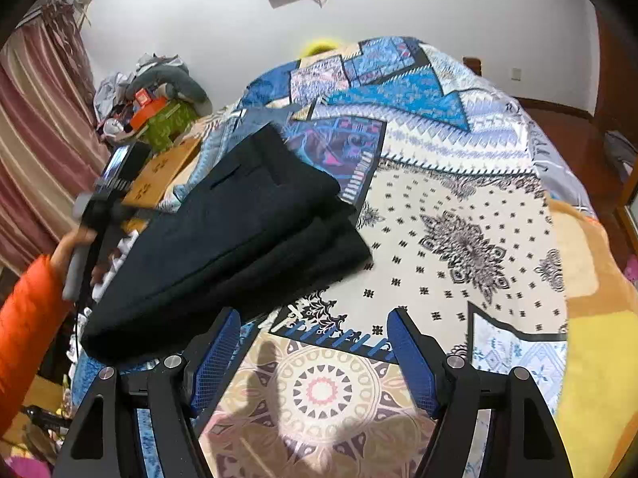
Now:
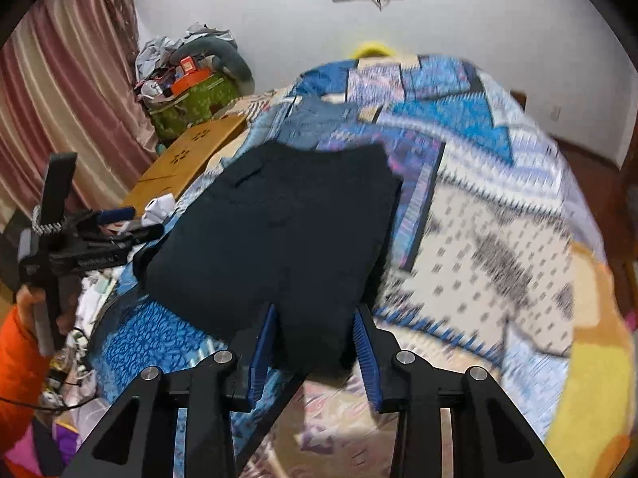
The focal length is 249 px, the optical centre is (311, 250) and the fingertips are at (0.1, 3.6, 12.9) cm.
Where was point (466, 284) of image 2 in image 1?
[413, 278]
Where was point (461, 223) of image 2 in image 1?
[406, 207]
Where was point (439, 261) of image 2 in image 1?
[377, 256]
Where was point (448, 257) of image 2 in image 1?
[388, 249]
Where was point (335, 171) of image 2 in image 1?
[257, 182]
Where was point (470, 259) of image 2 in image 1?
[417, 247]
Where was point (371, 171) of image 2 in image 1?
[288, 175]
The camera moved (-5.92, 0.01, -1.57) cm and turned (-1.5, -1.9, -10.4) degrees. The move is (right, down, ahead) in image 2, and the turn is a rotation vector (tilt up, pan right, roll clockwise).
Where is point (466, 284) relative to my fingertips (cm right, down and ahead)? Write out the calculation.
In image 1: (413, 278)
Lens distortion: too large to triangulate
Estimated depth ≈ 17.4 cm
Right of the camera ≈ 12.8 cm
Down from the camera ≈ 2.8 cm
Offset = (right, down, depth) − fingertips = (12.8, 2.8, 17.4) − (0.1, 3.6, 12.9) = (12.7, -0.8, 4.5) cm
Is that point where the fingertips would close? no
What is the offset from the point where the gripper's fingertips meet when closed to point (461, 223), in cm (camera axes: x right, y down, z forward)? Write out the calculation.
In image 1: (406, 207)
Lens distortion: too large to triangulate
Estimated depth ≈ 23.1 cm
Right of the camera ≈ 16.1 cm
Down from the camera ≈ -2.9 cm
Offset = (right, down, depth) − fingertips = (16.1, -2.9, 23.1) − (0.1, 3.6, 12.9) = (16.0, -6.5, 10.2) cm
Is that point where the fingertips would close? no
